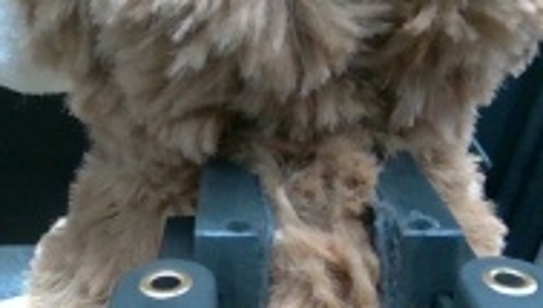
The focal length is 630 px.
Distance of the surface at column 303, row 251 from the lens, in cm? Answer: I'd estimate 8.4cm.
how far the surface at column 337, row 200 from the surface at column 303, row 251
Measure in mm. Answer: Around 9mm.
